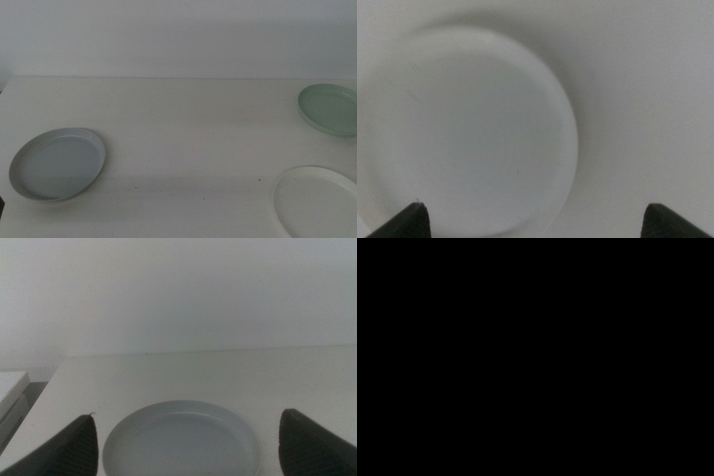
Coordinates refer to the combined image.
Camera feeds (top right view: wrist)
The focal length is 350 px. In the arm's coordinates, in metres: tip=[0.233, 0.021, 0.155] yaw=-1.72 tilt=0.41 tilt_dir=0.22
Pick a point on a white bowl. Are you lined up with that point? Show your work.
White bowl: pixel (461, 138)
Spot straight below the gripper: (554, 184)
Gap right in the picture: about -0.073 m
Gap up in the picture: about 0.036 m
Picture right, in the arm's axes = (cos(yaw), sin(yaw)) = (cos(-1.72), sin(-1.72)) = (-0.149, -0.989)
Picture up, in the arm's axes = (-sin(yaw), cos(yaw)) = (0.989, -0.149)
Move = gap right * picture right + gap up * picture up = -0.073 * (-0.149, -0.989) + 0.036 * (0.989, -0.149) = (0.046, 0.067) m
Goal = tip + move = (0.233, 0.021) + (0.046, 0.067) = (0.279, 0.088) m
Length of the move = sqrt(0.046^2 + 0.067^2) = 0.081 m
Lined up (within 0.02 m)? 0.081 >= 0.02, so no
